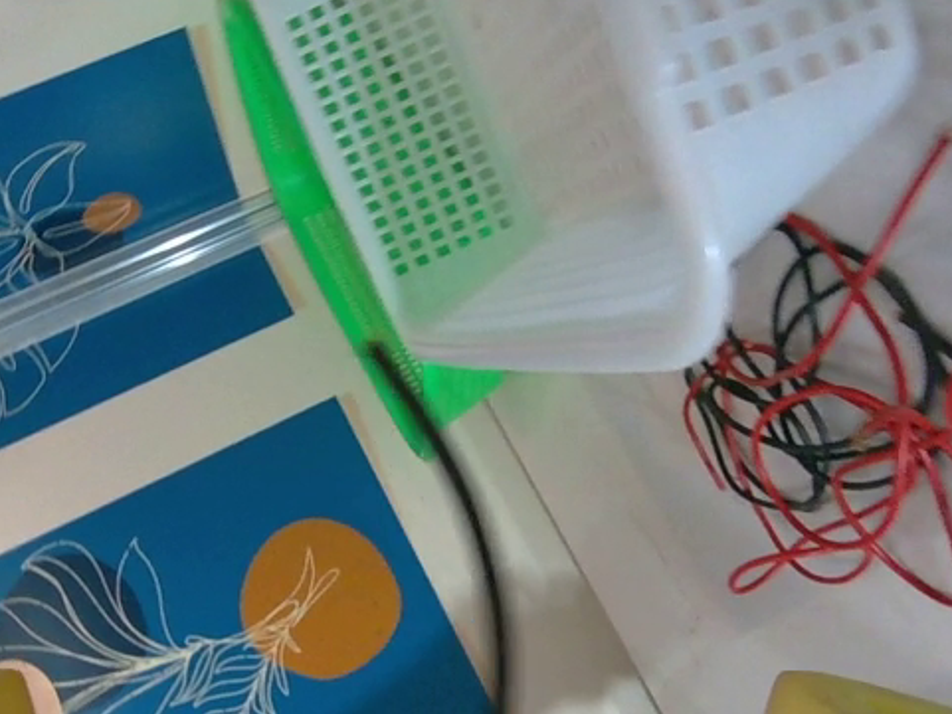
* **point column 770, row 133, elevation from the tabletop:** 7.0 centimetres
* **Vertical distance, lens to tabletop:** 19.7 centimetres
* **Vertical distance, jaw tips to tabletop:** 19.9 centimetres
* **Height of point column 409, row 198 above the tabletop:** 6.8 centimetres
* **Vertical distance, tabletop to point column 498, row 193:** 2.0 centimetres
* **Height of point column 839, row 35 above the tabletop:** 3.6 centimetres
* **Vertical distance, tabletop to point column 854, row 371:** 0.0 centimetres
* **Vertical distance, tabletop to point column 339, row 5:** 6.2 centimetres
